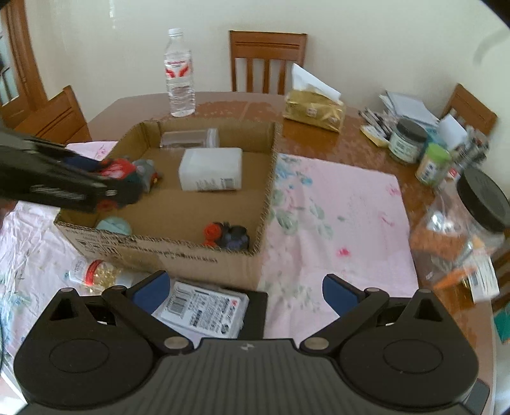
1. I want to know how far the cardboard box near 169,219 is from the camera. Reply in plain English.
About 30.0 centimeters from the camera.
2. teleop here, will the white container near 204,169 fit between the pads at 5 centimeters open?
no
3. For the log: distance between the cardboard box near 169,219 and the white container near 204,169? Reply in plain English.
Roughly 8.1 centimeters in a straight line.
